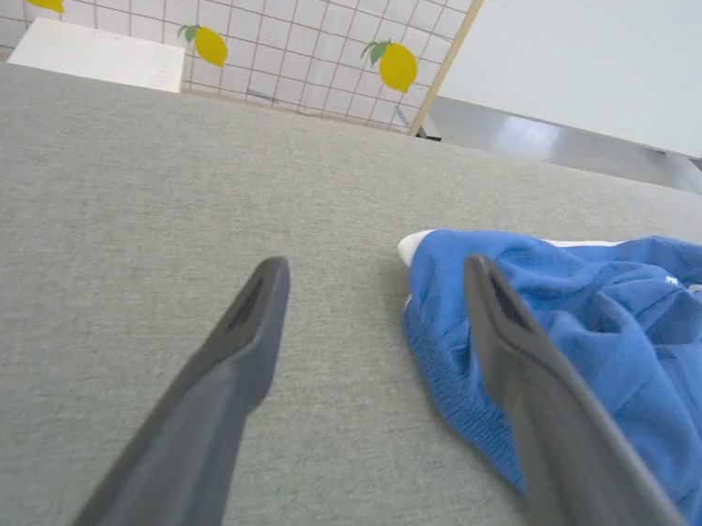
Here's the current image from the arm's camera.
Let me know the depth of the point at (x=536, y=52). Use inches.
About 40.7 in.
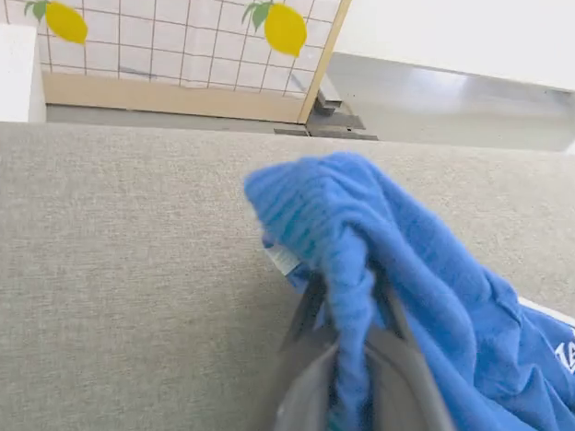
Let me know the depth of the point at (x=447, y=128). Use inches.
About 45.9 in.
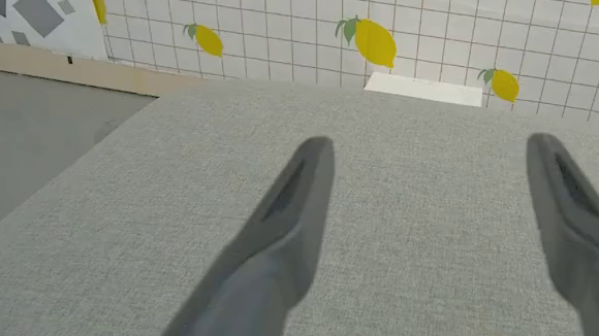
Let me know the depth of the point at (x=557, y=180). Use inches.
About 3.4 in.
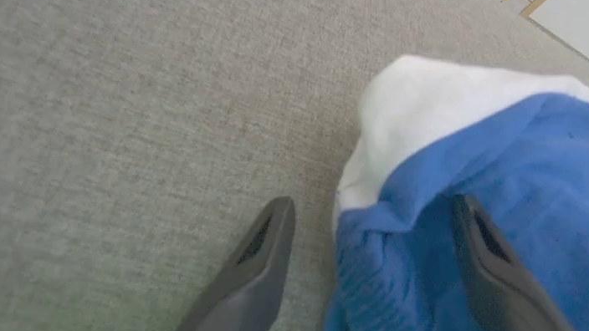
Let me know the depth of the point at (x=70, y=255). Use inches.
About 3.6 in.
